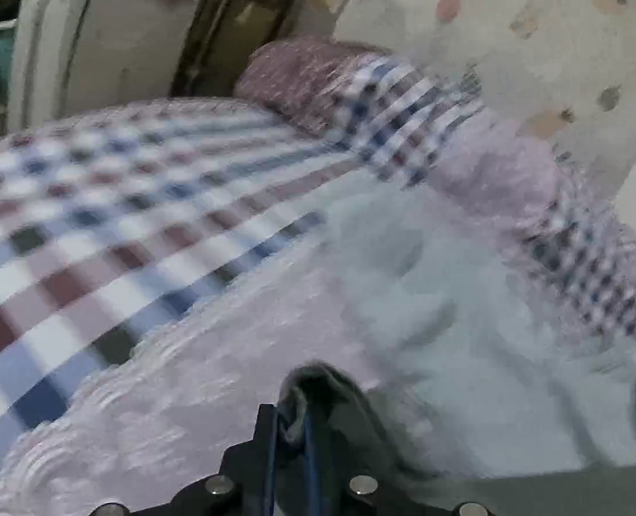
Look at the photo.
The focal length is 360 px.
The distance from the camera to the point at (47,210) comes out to 21.1 cm.
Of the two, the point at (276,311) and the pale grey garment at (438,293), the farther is the pale grey garment at (438,293).
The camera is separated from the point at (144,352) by 16.2 cm.
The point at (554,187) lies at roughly 58.6 cm from the camera.
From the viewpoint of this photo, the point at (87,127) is 34.3 cm away.
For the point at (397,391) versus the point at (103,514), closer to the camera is the point at (103,514).
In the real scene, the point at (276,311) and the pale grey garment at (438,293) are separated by 15.8 cm, point to point.
